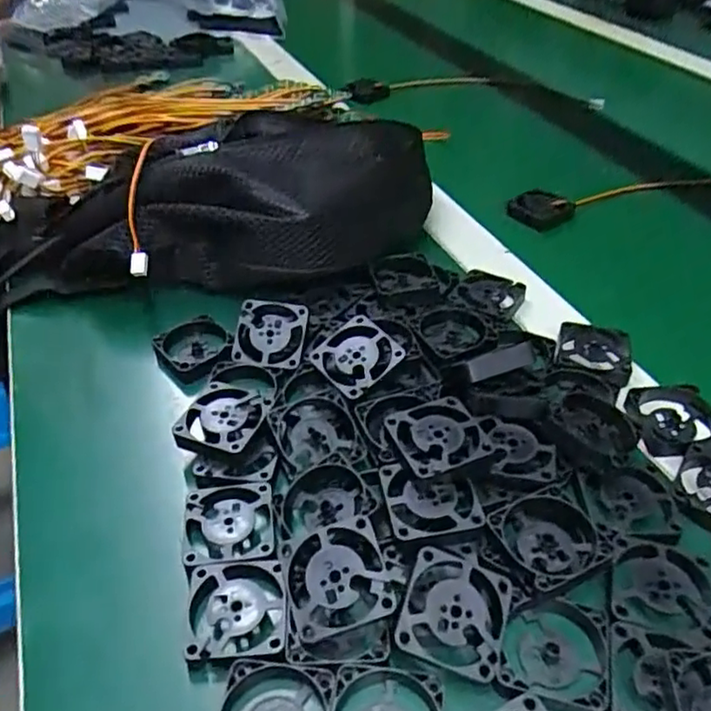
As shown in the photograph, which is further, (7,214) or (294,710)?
(7,214)

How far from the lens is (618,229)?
51.6 centimetres

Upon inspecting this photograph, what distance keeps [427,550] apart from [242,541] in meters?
0.08

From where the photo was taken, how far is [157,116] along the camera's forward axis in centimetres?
50.1

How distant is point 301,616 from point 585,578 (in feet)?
0.39

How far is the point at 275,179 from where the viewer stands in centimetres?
40.5

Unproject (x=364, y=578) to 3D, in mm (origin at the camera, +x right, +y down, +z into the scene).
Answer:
(4, 88, 255)

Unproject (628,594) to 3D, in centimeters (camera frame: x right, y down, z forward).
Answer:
(11.1, 9.7, 26.3)

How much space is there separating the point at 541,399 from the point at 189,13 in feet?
2.93

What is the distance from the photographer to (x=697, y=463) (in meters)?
0.32

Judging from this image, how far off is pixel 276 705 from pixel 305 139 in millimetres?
327

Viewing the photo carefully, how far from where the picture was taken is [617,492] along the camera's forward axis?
11.70 inches

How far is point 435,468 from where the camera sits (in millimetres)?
286

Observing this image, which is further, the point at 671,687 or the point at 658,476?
the point at 658,476

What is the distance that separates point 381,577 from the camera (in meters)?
0.26

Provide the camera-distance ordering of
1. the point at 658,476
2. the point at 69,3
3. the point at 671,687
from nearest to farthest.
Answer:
1. the point at 671,687
2. the point at 658,476
3. the point at 69,3

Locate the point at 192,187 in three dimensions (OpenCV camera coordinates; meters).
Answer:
(-0.103, -0.107, 0.408)

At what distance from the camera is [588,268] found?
522 mm

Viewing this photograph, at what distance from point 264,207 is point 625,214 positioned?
296 millimetres

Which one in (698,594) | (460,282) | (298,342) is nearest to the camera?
(698,594)

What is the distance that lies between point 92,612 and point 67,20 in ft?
3.11

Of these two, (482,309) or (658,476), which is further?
(482,309)

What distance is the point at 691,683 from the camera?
0.23 meters
